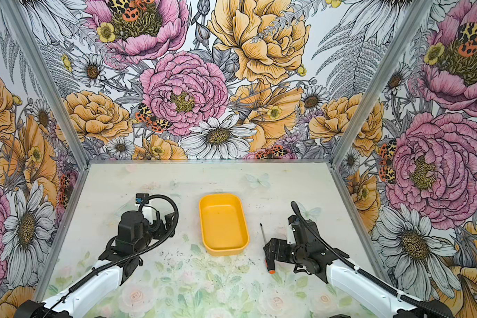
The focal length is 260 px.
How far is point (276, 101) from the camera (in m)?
1.04
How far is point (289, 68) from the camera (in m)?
0.95
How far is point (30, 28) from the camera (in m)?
0.83
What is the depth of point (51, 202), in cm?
101.1
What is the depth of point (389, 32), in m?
0.85
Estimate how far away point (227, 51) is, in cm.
90.4
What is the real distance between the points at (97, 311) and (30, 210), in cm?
40.4
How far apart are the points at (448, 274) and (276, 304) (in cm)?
47.1
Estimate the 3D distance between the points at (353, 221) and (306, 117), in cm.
46.3
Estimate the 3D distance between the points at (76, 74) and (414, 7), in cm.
110.4
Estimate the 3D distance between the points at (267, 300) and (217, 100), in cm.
74.2
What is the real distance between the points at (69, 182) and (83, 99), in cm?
36.4
